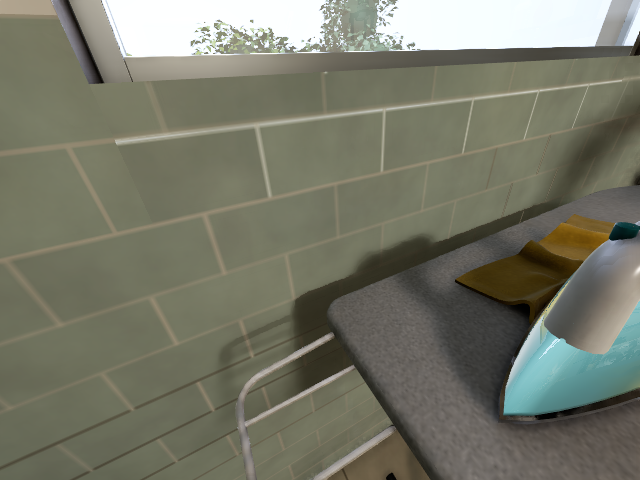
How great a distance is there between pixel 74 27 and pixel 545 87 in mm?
779

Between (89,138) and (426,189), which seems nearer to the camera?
(89,138)

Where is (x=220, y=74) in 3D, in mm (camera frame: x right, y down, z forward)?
(-130, -217, 326)

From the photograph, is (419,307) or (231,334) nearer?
(419,307)

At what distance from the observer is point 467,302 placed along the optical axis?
318 mm

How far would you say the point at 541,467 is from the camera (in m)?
0.178

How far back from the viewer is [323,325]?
1.746ft

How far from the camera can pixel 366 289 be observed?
1.164ft

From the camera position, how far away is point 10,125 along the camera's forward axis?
0.226 m

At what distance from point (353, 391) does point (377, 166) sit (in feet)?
2.054

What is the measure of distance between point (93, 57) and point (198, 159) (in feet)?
0.475

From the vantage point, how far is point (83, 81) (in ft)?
0.769

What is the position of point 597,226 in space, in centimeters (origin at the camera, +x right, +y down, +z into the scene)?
(49.3, -2.4, 44.2)

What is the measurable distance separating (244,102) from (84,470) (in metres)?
0.643

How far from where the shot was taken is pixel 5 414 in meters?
0.327

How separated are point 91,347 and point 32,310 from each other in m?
0.084

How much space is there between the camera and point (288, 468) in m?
0.731

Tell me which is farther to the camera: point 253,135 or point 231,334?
point 231,334

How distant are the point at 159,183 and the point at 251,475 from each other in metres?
0.305

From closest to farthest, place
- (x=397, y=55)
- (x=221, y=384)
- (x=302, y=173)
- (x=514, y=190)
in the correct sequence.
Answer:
(x=302, y=173)
(x=397, y=55)
(x=221, y=384)
(x=514, y=190)

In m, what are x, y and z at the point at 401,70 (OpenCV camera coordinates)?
(0.121, -0.251, 0.369)

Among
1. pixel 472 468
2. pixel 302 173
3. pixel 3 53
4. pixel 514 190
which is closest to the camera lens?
pixel 472 468

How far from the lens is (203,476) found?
0.568 m
